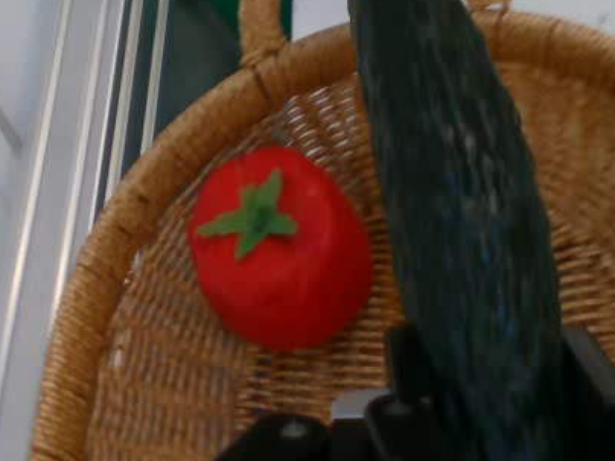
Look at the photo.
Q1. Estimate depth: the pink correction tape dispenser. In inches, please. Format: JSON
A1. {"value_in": null}

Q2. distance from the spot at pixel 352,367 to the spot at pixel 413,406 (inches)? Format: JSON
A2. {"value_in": 9.7}

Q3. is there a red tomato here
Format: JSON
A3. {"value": true}

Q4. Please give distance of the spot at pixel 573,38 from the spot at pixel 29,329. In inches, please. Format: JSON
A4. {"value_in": 12.6}

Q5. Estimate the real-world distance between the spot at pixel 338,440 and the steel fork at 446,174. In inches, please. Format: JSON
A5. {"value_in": null}

